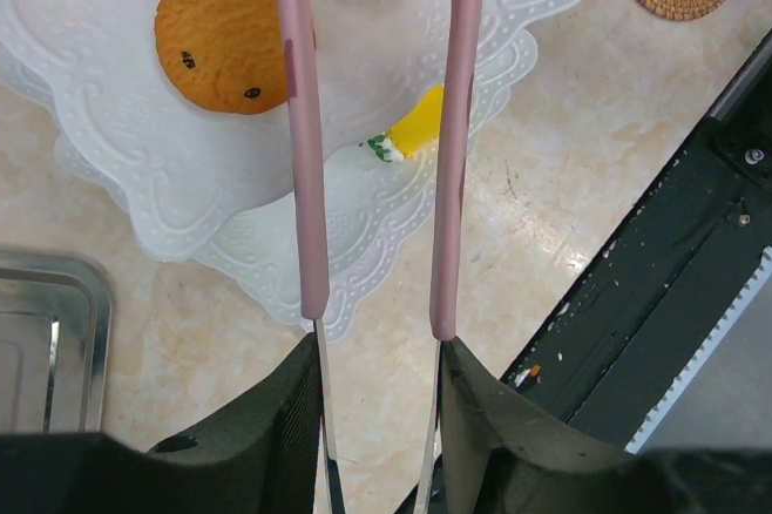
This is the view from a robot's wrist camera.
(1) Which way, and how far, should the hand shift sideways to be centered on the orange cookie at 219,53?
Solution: 44 mm to the left
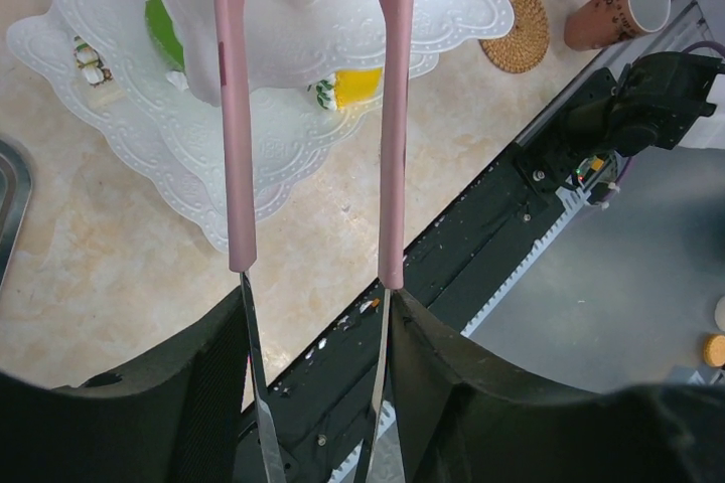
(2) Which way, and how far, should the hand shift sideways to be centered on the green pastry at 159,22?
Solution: 87 mm to the left
